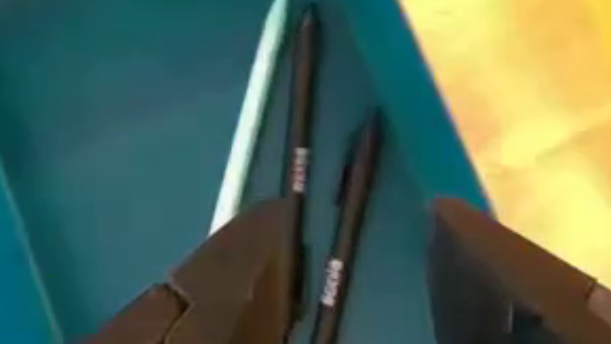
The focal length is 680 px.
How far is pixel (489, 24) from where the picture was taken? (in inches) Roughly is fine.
about 12in
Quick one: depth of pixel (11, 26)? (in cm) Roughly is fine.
about 30cm
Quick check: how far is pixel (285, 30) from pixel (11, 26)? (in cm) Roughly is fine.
about 12cm
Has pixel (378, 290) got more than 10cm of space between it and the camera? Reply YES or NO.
YES
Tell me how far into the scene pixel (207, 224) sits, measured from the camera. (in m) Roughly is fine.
about 0.30m
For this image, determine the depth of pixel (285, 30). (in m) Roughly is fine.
about 0.30m
